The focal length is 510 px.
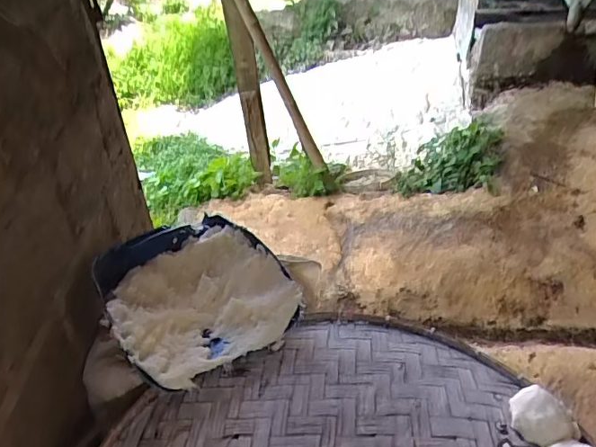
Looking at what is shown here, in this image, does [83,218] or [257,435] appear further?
[83,218]

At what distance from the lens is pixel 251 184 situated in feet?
7.606

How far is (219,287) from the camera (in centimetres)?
92.9

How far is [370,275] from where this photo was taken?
75.11 inches

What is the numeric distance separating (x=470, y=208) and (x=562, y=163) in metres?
0.545

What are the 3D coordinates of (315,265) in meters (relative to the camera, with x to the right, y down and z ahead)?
(0.040, 0.093, 1.121)

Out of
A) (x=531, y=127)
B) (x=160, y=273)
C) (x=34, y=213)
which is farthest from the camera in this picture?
(x=531, y=127)

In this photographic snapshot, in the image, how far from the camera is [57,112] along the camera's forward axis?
841 mm

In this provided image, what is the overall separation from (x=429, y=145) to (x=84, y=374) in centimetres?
214.6

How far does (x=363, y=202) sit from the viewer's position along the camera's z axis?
2285 mm

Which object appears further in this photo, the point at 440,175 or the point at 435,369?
the point at 440,175

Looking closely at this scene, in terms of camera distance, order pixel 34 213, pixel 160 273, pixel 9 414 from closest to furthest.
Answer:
pixel 9 414
pixel 34 213
pixel 160 273

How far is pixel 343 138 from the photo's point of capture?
287.9cm

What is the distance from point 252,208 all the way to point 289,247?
0.285 metres

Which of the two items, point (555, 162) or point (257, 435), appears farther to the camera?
point (555, 162)

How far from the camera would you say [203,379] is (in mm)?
812

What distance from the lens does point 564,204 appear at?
2099mm

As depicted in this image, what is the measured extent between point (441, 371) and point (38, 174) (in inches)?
27.36

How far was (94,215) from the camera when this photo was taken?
0.984 meters

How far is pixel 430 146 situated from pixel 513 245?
2.721ft

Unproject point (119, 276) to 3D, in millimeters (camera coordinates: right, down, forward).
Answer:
(-339, 100, 960)

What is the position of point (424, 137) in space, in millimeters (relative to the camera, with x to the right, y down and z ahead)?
(693, -472, 2771)

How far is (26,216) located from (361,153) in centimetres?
219.8
